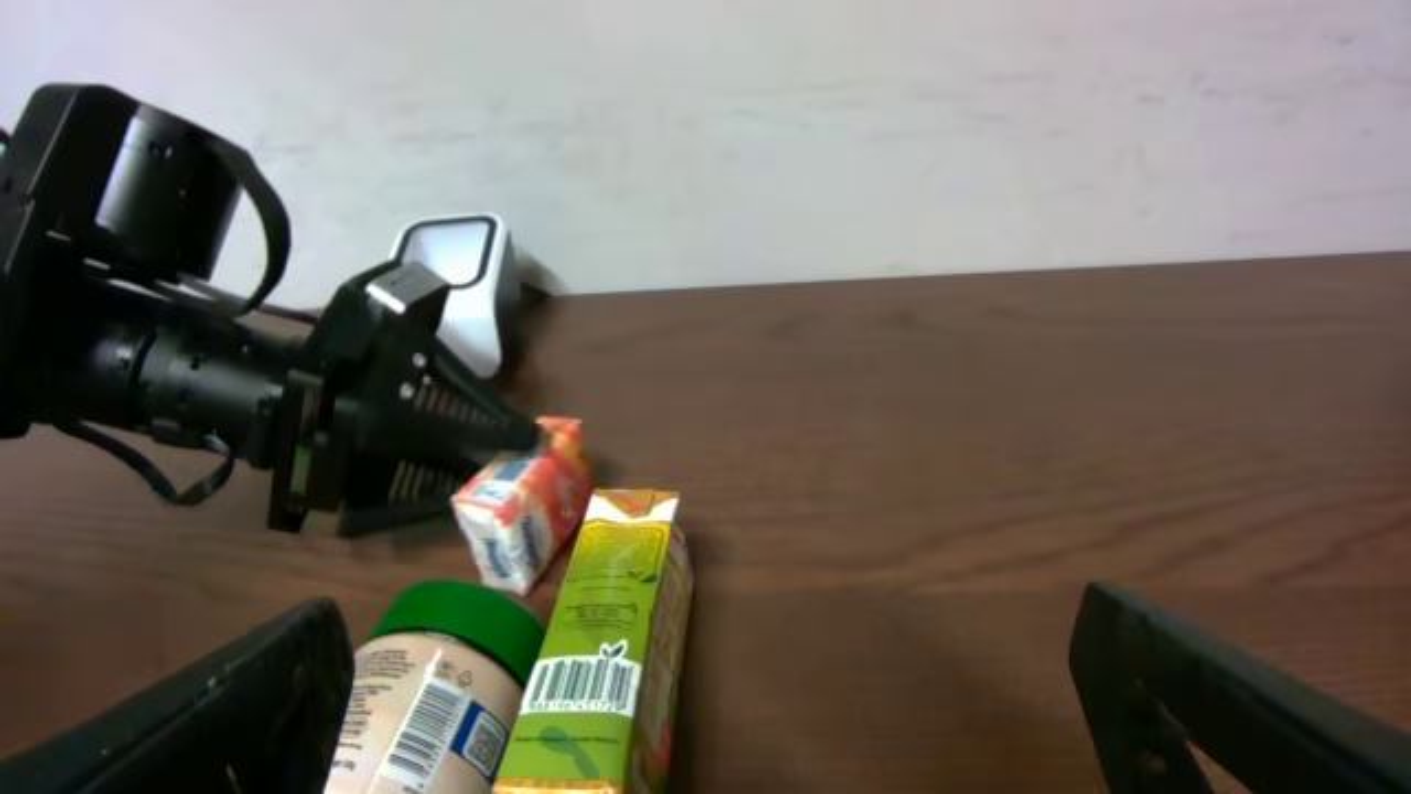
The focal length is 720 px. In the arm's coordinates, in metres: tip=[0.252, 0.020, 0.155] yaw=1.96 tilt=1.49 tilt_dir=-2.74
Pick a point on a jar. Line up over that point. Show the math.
Jar: pixel (433, 689)
Where the gripper would land: below the image
Offset right in the image ≈ -0.091 m
Offset up in the image ≈ 0.076 m
Image right, in the arm's axes = (cos(yaw), sin(yaw)) = (cos(1.96), sin(1.96)) = (-0.379, 0.925)
Image up, in the arm's axes = (-sin(yaw), cos(yaw)) = (-0.925, -0.379)
Move = offset right × image right + offset up × image up = -0.091 × (-0.379, 0.925) + 0.076 × (-0.925, -0.379) = (-0.036, -0.113) m
Target = tip + move = (0.252, 0.020) + (-0.036, -0.113) = (0.216, -0.093) m
Length of the move = √((-0.036)² + (-0.113)²) = 0.119 m
Already lined up (within 0.02 m)? 0.119 ≥ 0.02, so no
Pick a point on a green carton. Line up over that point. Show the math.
Green carton: pixel (622, 567)
Where the gripper would land: below the image
Offset right in the image ≈ -0.039 m
Offset up in the image ≈ 0.128 m
Image right, in the arm's axes = (cos(yaw), sin(yaw)) = (cos(1.96), sin(1.96)) = (-0.379, 0.925)
Image up, in the arm's axes = (-sin(yaw), cos(yaw)) = (-0.925, -0.379)
Move = offset right × image right + offset up × image up = -0.039 × (-0.379, 0.925) + 0.128 × (-0.925, -0.379) = (-0.104, -0.085) m
Target = tip + move = (0.252, 0.020) + (-0.104, -0.085) = (0.148, -0.065) m
Length of the move = √((-0.104)² + (-0.085)²) = 0.134 m
Already lined up (within 0.02 m)? 0.134 ≥ 0.02, so no
